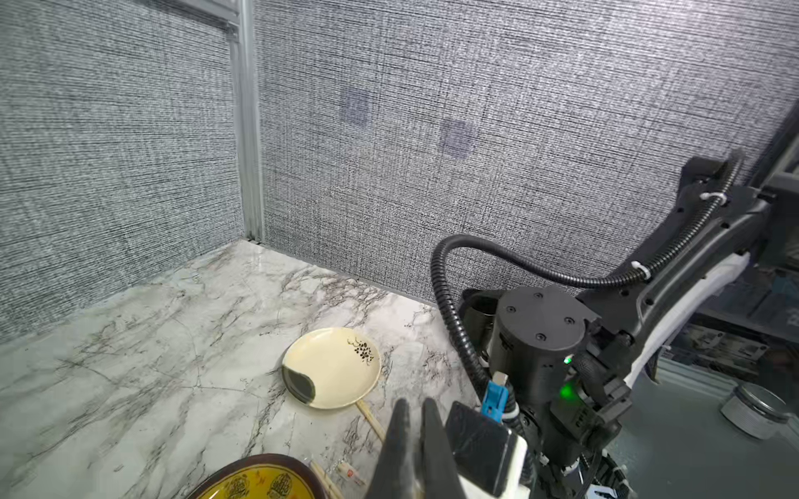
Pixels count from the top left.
Could you tell me the width of the cream plate near <331, 361>? [inches] Roughly is fine. Leave out the unit.
6
Tell me the distance between the camera and the yellow plate near <264, 475>. [inches] Roughly is fine. Leave out the unit.
3
